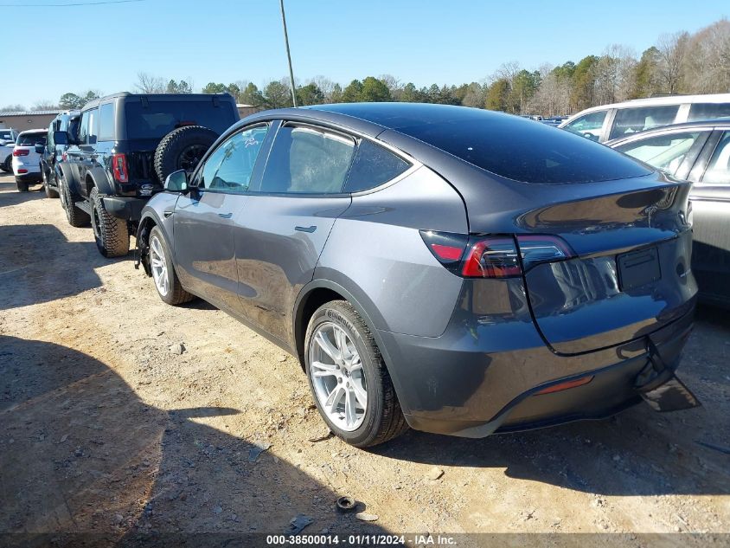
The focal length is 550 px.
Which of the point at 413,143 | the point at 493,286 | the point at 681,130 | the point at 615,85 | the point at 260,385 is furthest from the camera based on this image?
the point at 615,85

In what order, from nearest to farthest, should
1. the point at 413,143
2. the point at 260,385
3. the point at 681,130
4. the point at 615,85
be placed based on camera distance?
the point at 413,143 < the point at 260,385 < the point at 681,130 < the point at 615,85

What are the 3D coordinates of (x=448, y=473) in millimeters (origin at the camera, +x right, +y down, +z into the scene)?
(410, 981, 2693)

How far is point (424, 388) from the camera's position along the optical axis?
2353 millimetres

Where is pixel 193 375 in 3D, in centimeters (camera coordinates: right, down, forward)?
(-120, 71, 385)

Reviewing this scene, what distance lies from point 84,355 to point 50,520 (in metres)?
2.02

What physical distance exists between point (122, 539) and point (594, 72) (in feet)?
228

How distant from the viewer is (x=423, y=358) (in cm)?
231

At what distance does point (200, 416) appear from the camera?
328cm

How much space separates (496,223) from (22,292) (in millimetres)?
5874

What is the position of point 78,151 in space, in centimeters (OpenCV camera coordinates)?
(-440, -187, 843)

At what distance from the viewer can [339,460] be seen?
9.28 ft

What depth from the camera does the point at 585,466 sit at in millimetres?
2679

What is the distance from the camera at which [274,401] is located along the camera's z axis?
3.44 m

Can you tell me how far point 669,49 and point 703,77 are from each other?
11711 millimetres

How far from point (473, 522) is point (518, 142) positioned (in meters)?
1.84

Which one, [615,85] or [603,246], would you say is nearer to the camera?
[603,246]

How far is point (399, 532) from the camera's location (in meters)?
2.31

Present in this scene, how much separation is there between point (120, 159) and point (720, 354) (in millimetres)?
6442

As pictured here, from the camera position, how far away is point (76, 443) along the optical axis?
3034 millimetres

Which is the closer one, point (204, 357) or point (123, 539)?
point (123, 539)

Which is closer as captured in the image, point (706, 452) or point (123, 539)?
point (123, 539)

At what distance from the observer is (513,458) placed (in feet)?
9.16
